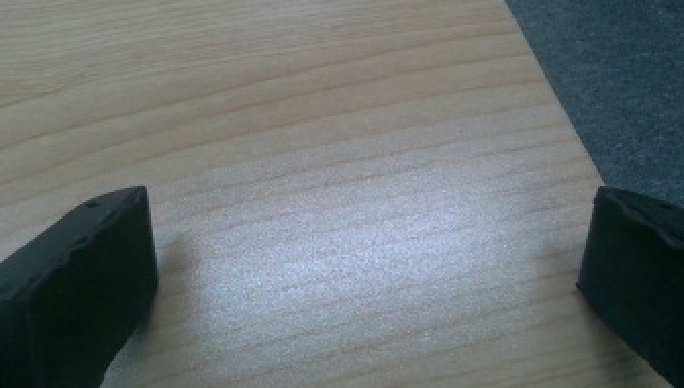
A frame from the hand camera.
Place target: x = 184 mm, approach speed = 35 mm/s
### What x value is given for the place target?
The x value given for the place target is 184 mm.

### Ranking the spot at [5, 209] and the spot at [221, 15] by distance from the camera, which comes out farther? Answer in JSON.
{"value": "spot at [221, 15]"}

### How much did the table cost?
Can't tell from the photo.

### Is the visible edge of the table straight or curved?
The visible edge of the table is straight.

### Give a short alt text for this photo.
Open gripper above a bare wood-grain tabletop

